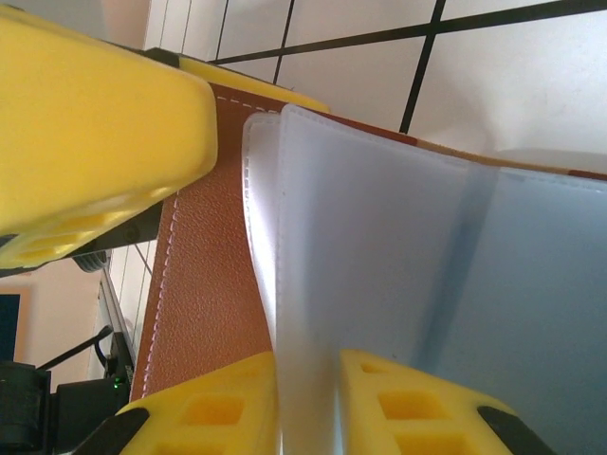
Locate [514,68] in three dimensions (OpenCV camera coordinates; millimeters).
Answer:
(55, -43, 97)

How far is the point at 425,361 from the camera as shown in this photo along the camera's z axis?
0.100 m

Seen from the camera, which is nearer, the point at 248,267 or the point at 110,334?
the point at 248,267

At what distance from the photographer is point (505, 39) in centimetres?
10.0

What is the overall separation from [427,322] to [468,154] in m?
0.049

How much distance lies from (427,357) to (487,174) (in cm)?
5.1

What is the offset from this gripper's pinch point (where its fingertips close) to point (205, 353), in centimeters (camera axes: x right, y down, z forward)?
(-2.7, -0.3, 0.2)

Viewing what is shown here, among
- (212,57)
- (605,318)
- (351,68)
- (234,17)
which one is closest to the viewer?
(605,318)

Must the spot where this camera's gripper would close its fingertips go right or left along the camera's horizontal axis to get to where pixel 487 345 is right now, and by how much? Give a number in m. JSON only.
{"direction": "right", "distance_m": 0.044}

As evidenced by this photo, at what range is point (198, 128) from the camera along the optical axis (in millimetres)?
61

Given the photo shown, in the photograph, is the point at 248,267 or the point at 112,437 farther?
the point at 248,267

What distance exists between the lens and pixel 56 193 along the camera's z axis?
5.6 cm

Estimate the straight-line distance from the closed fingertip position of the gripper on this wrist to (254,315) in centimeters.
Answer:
2.0

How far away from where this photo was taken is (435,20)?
0.390 ft

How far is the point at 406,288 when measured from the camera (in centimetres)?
9.4

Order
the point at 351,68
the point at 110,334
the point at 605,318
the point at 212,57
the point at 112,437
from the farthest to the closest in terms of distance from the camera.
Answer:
the point at 110,334, the point at 212,57, the point at 351,68, the point at 605,318, the point at 112,437

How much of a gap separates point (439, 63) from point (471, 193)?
0.048 meters

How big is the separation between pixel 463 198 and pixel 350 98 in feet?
0.244

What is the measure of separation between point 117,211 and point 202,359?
46 mm

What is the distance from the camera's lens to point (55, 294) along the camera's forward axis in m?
0.600

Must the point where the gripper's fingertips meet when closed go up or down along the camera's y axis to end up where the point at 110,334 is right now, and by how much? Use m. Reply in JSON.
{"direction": "down", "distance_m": 0.090}

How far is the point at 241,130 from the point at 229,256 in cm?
3.0

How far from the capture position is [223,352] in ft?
0.315

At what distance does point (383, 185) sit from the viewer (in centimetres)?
8.5

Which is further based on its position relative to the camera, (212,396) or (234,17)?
(234,17)

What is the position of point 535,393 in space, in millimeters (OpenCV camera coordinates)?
(53, 37, 85)

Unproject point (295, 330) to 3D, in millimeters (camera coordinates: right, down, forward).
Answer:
(-2, 20, 77)
